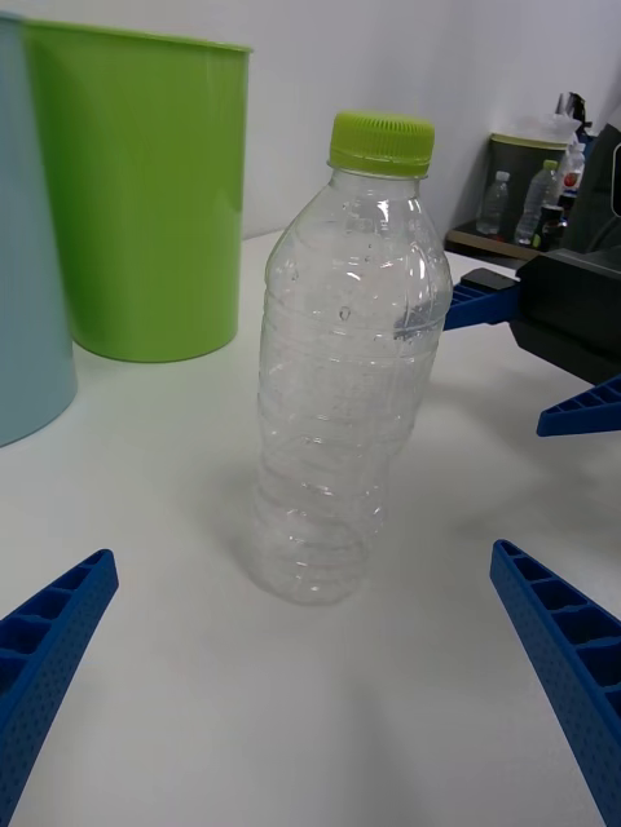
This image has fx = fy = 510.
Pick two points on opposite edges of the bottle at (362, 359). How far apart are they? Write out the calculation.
Actual size ≈ 6.2 cm
Edges: (260, 352), (430, 365)
Size in pixels = √((430 - 260)² + (365 - 352)²) = 170 px
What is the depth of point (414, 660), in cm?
22.4
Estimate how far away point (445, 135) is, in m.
1.124
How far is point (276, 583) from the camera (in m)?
0.246
